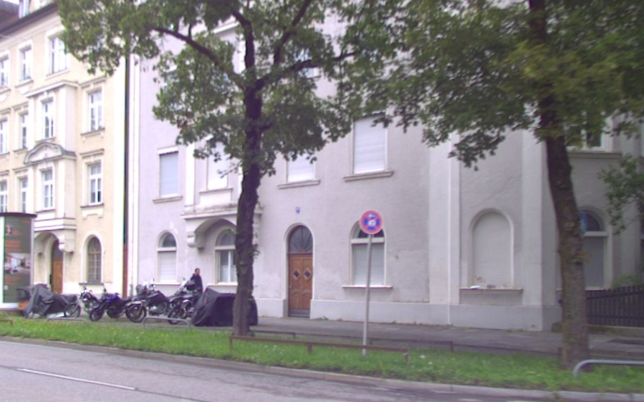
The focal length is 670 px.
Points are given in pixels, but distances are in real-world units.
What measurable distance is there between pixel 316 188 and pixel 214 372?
12.9 metres

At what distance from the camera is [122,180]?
102 ft

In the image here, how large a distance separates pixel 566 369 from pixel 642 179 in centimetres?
755

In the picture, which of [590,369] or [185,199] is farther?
[185,199]

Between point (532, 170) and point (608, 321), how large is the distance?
4544 millimetres

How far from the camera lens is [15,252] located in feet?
84.4

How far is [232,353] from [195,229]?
14728 millimetres

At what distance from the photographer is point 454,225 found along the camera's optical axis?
20511mm

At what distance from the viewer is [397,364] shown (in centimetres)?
1074

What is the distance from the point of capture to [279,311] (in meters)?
24.5

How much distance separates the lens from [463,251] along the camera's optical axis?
20.3 meters

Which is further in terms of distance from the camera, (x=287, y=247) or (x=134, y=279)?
(x=134, y=279)

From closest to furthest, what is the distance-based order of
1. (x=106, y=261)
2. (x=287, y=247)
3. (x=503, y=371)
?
(x=503, y=371) → (x=287, y=247) → (x=106, y=261)

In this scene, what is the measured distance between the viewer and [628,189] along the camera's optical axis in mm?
16417

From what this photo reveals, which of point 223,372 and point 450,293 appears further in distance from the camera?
point 450,293

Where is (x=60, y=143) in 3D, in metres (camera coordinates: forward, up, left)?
(33.61, 2.83, 13.29)

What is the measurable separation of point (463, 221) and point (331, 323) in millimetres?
5743

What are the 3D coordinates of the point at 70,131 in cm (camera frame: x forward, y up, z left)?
(3381, 343, 1288)

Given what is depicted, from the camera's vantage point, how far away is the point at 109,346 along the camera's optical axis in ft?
48.7

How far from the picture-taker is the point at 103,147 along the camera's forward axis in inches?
1278

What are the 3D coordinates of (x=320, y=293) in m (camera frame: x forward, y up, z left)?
(23.52, -3.18, 0.07)

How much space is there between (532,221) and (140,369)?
11890mm

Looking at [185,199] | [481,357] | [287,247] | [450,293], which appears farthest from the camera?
[185,199]
